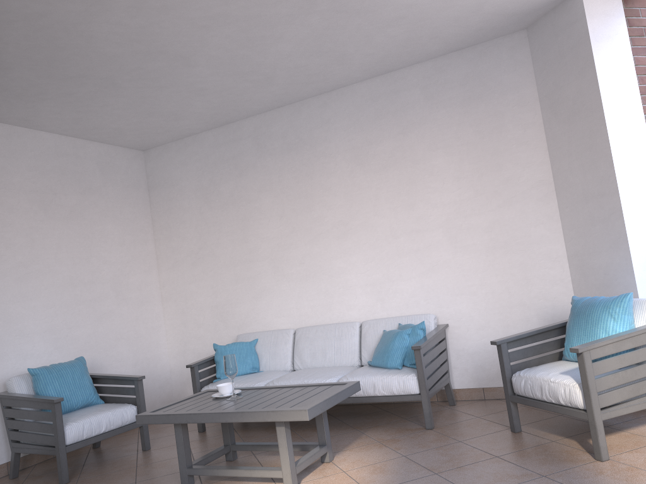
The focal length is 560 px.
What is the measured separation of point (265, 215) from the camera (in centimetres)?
556

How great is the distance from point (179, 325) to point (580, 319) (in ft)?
13.4

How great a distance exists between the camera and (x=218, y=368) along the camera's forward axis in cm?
508

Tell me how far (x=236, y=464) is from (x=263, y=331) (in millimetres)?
1706

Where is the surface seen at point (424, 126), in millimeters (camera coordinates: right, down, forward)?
(873, -998, 4825)

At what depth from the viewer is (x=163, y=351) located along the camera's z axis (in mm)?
6074

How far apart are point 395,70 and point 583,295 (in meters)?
2.44

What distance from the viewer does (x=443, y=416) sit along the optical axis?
4266 mm

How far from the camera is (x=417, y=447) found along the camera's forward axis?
3595 millimetres

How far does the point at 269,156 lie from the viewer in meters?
5.54

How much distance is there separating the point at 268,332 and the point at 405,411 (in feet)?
4.89

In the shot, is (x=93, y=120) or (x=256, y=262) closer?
(x=93, y=120)

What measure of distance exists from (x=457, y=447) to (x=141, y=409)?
2540 mm

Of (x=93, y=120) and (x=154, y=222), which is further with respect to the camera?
(x=154, y=222)

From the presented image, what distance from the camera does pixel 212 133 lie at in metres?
5.86

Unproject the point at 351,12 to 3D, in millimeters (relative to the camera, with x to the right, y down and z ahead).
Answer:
(188, -1543, 3753)

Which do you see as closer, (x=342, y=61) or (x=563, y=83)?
(x=563, y=83)

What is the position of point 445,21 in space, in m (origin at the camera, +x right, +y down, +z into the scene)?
(0.90, -1.62, 4.10)

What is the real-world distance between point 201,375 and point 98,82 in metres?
2.62

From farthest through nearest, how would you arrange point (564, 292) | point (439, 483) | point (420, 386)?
point (564, 292) → point (420, 386) → point (439, 483)

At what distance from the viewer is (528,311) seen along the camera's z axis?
14.5ft

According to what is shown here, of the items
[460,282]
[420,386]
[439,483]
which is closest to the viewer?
[439,483]

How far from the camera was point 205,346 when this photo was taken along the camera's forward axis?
232 inches
